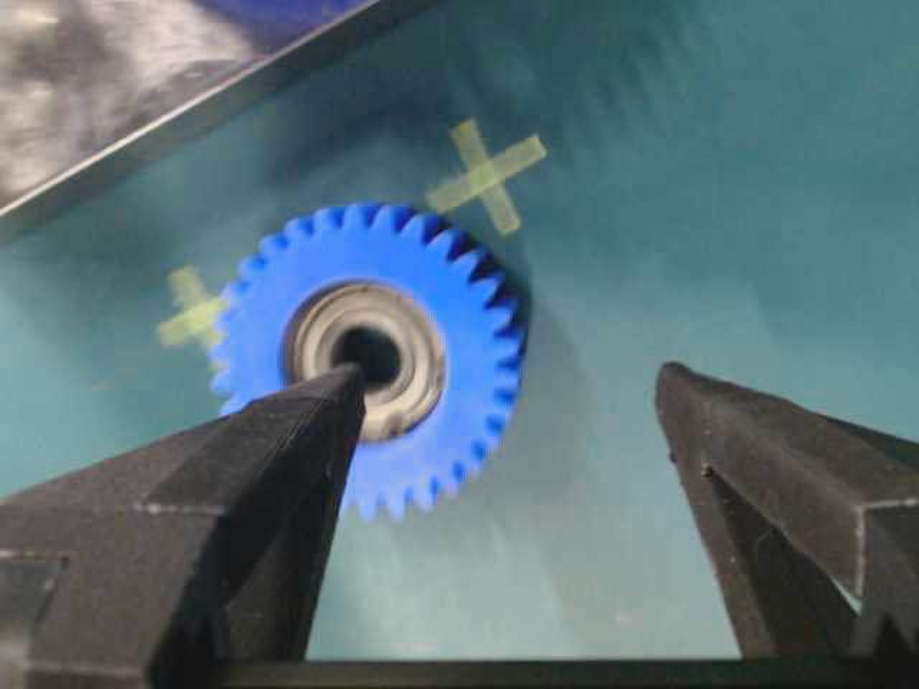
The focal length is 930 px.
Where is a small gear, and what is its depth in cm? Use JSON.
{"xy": [375, 286], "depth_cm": 18.3}
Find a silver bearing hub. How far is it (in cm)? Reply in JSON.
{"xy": [365, 323], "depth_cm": 18.7}
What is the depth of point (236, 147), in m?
0.196
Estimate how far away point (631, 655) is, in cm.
20.7
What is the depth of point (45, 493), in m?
0.089
